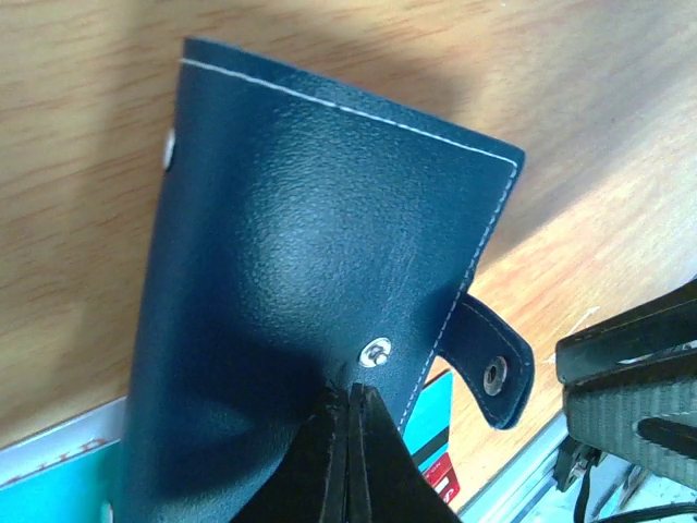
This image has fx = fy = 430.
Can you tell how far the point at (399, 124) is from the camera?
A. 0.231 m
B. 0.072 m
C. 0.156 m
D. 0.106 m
B

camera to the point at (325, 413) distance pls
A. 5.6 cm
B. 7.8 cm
B

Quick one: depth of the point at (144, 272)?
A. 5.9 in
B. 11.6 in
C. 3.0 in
C

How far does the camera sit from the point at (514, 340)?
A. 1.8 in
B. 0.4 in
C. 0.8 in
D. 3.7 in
D

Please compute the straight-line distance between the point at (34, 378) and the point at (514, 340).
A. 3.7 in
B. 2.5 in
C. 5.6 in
A

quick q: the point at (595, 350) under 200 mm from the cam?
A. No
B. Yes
B

